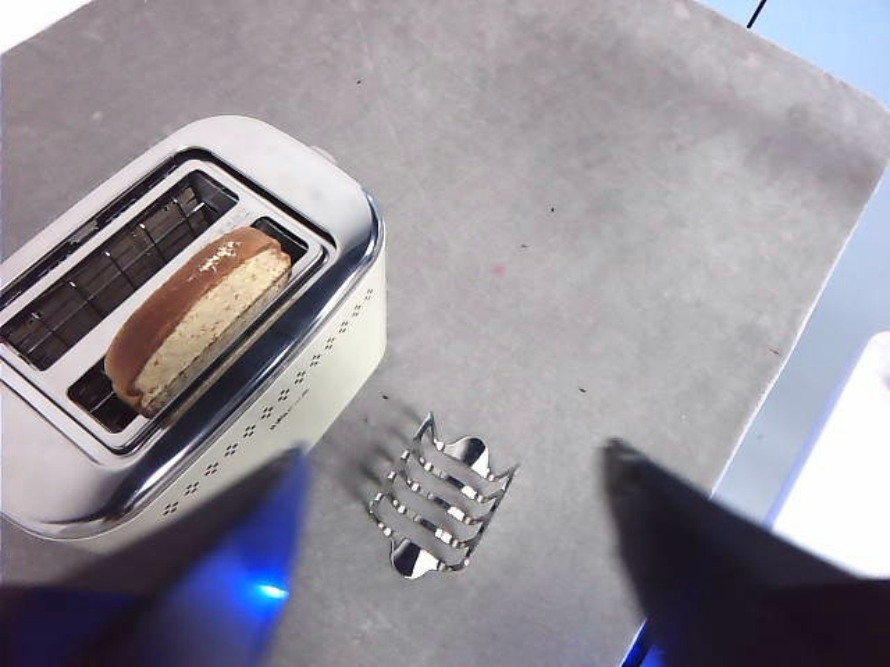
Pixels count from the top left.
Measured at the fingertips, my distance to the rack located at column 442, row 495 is 36.7 centimeters.
